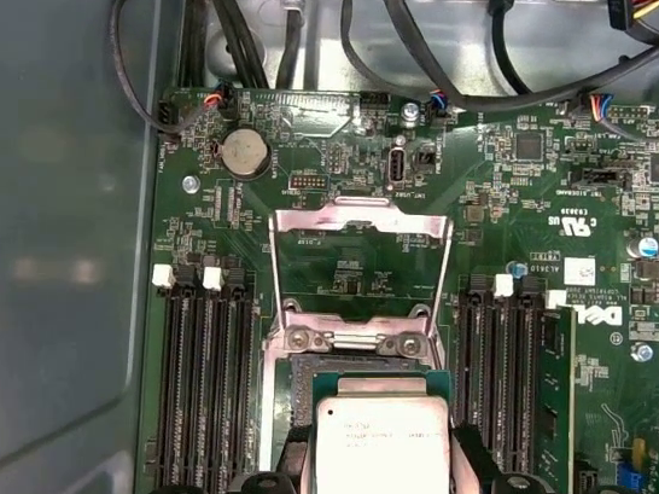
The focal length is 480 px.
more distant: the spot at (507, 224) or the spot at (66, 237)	the spot at (507, 224)
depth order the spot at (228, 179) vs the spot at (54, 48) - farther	the spot at (228, 179)
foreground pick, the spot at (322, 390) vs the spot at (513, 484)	the spot at (513, 484)
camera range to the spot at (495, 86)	0.22 m
